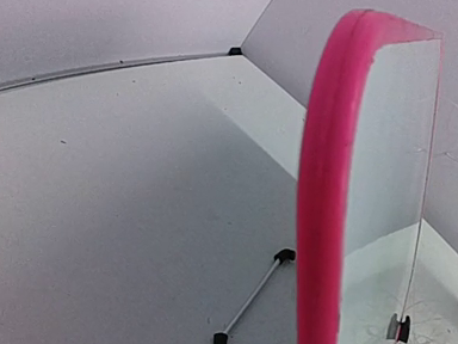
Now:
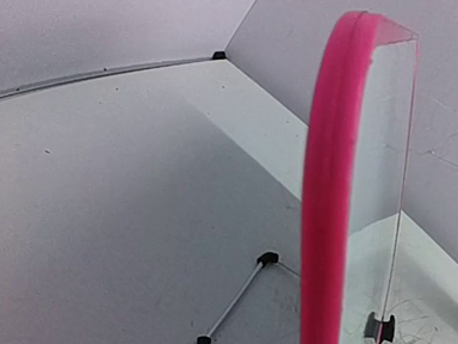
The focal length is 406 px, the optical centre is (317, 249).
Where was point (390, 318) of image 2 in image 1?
[406, 319]
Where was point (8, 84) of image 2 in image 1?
[24, 73]
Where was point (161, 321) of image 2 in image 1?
[177, 316]
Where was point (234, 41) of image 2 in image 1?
[250, 37]
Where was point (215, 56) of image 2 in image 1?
[231, 52]
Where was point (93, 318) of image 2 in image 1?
[108, 311]
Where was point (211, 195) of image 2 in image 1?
[228, 190]
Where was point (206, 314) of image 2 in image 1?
[223, 311]
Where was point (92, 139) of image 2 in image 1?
[108, 130]
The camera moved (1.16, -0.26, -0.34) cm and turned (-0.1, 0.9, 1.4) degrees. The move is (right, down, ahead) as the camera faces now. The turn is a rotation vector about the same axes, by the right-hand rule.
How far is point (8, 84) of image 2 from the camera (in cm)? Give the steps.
In image 1: (24, 73)
Lens distortion: too large to triangulate
Depth by eye ≈ 35.6 cm
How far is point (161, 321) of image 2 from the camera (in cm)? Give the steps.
In image 1: (177, 316)
Lens distortion: too large to triangulate
Depth by eye ≈ 31.1 cm
